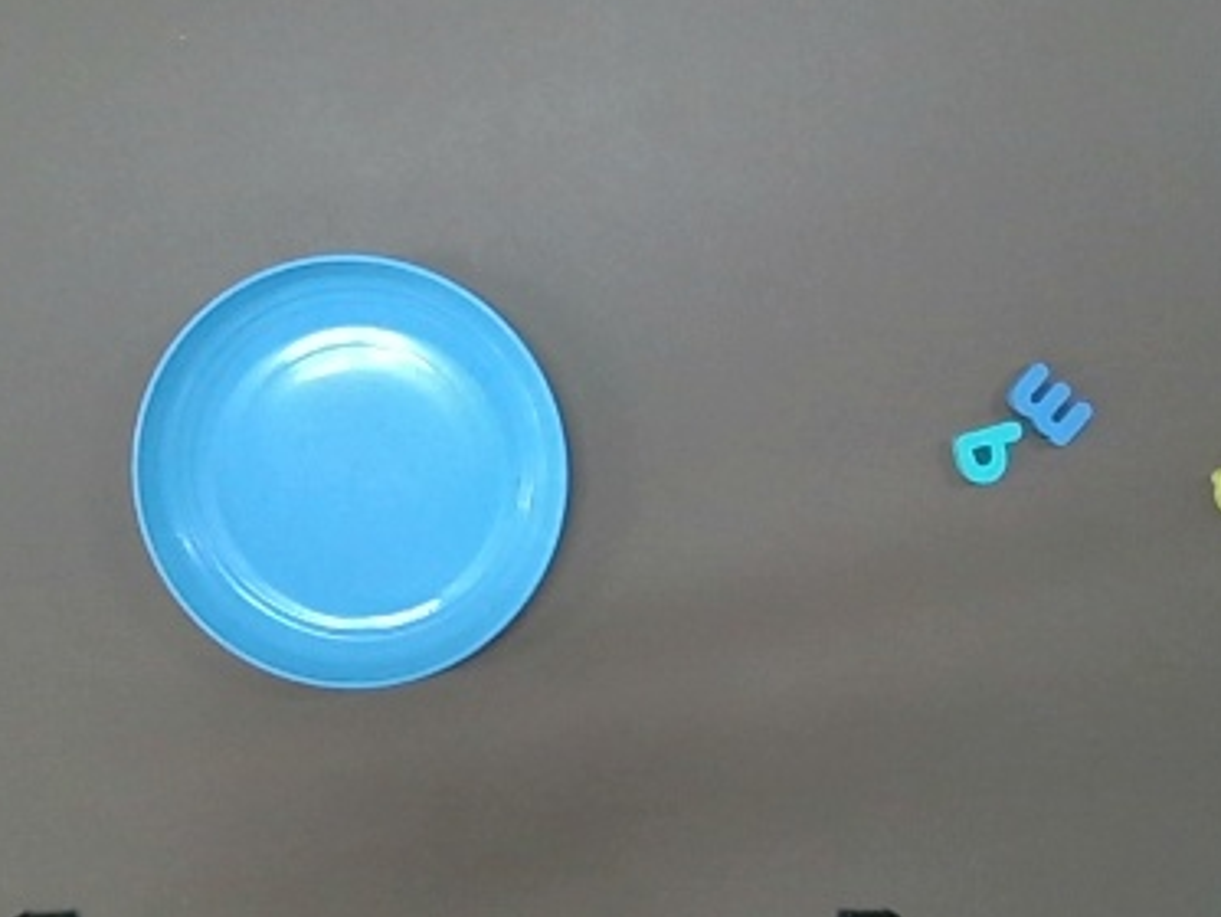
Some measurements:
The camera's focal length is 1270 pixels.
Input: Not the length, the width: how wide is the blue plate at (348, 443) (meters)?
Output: Probably around 0.197 m.
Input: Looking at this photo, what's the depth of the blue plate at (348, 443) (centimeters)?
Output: It's about 59.3 cm away.
